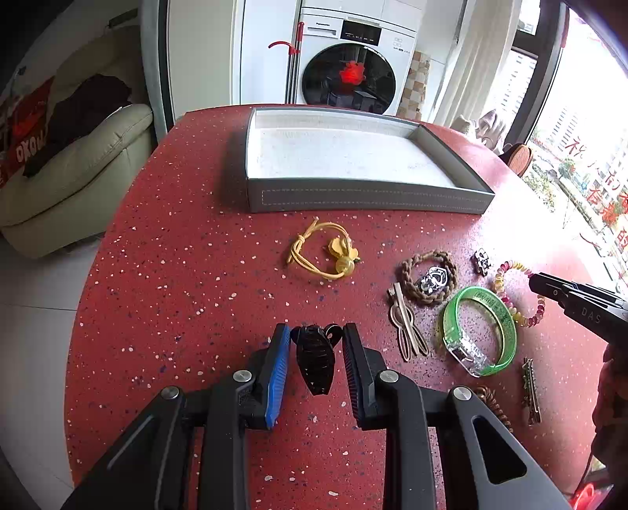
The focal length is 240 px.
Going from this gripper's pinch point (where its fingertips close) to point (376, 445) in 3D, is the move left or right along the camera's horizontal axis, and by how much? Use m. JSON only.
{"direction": "right", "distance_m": 0.035}

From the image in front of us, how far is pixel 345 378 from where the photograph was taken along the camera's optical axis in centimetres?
13.5

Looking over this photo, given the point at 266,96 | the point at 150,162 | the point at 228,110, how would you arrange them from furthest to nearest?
the point at 266,96
the point at 228,110
the point at 150,162

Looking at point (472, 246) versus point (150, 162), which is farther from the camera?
point (150, 162)

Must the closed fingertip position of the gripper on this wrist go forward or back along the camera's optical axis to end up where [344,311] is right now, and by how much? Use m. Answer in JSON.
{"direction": "forward", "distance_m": 0.032}

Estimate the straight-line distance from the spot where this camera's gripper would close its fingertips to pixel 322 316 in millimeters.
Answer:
29

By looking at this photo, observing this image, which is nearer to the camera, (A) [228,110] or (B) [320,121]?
(B) [320,121]

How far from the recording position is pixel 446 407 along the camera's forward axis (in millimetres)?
63

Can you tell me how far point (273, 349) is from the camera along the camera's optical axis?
9.5 centimetres

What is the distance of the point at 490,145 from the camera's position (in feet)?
2.38

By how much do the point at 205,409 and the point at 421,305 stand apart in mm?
160

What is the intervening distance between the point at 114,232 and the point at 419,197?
0.31m

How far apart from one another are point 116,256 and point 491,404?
1.100 feet

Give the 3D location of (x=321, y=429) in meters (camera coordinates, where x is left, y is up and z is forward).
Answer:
(-0.003, -0.091, 0.115)

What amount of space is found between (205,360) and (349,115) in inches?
15.12

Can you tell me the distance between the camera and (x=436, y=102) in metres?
1.18

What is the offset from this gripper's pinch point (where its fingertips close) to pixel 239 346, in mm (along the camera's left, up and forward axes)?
(47, -14, 9)

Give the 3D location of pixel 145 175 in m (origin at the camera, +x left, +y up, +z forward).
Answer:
(0.220, 0.120, 0.238)

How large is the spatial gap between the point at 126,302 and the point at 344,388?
169mm

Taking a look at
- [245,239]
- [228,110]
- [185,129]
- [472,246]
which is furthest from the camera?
[228,110]

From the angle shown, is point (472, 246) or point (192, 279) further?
point (472, 246)

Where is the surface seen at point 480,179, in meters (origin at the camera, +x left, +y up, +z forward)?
(-0.221, 0.120, 0.257)

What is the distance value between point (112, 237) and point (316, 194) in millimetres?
207

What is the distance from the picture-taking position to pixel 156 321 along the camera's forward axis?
141 mm

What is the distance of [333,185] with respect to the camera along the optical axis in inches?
7.75

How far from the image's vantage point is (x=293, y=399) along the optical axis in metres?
0.12

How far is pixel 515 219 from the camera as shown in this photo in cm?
28.4
